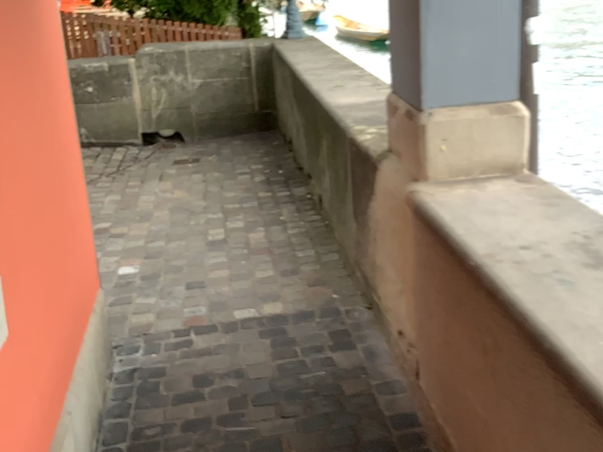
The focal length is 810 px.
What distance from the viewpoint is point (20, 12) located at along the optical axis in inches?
82.6

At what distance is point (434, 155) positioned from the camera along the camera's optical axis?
8.12ft

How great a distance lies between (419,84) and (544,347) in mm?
1230

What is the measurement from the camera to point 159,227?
4513 mm

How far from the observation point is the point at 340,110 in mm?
3631

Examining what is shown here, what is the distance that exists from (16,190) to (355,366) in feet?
4.48

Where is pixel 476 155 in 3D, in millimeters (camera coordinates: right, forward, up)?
(538, 2462, 215)

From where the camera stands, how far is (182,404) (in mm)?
2652

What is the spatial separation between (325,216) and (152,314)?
3.78ft

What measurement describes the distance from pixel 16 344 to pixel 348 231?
186 cm

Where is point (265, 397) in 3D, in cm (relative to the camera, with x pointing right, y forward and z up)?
(-12, 266, -55)

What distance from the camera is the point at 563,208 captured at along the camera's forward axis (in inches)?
83.8

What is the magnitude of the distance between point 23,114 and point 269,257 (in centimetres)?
200

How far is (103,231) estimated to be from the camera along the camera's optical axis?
451 cm

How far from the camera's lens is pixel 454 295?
1.90 meters

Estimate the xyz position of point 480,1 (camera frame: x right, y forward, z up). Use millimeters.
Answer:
(541, 2400, 680)

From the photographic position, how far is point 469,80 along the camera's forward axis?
244 centimetres
